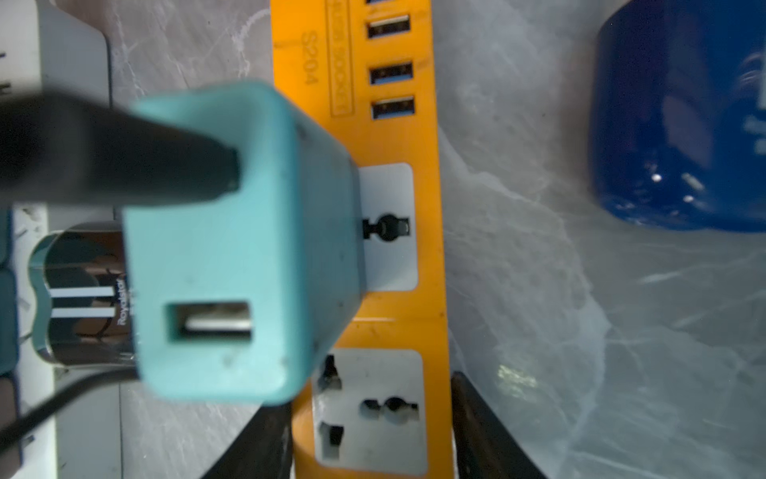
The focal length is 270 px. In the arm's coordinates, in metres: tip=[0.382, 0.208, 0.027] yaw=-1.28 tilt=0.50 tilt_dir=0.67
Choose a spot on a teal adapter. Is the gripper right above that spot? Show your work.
Teal adapter: at (220, 248)
Where the gripper would land: (376, 387)
Offset right in the picture ≈ -0.008 m
Offset up in the picture ≈ 0.048 m
Picture right, in the arm's axes = (cos(yaw), sin(yaw)) = (cos(-1.28), sin(-1.28)) = (0.287, -0.958)
Picture up, in the arm's axes = (-sin(yaw), cos(yaw)) = (0.958, 0.287)
Move = offset right × picture right + offset up × picture up = -0.008 × (0.287, -0.958) + 0.048 × (0.958, 0.287) = (0.044, 0.021) m
New position = tip + move = (0.382, 0.208) + (0.044, 0.021) = (0.426, 0.229) m
Length of the move = √(0.044² + 0.021²) = 0.049 m
Lined up (within 0.02 m)? 0.049 ≥ 0.02, so no
